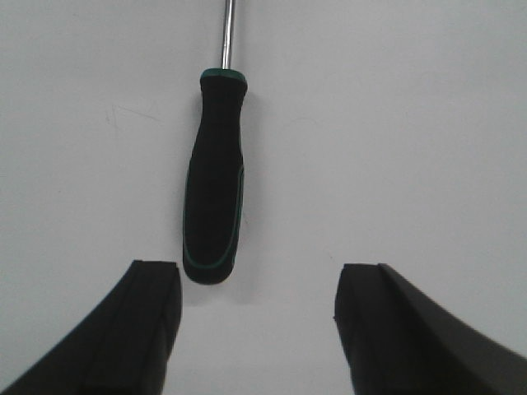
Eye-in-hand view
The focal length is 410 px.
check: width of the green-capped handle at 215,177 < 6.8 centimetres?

Yes.

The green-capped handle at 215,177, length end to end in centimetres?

Approx. 11.4 centimetres.

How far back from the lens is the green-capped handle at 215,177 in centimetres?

Approx. 21.6 centimetres.

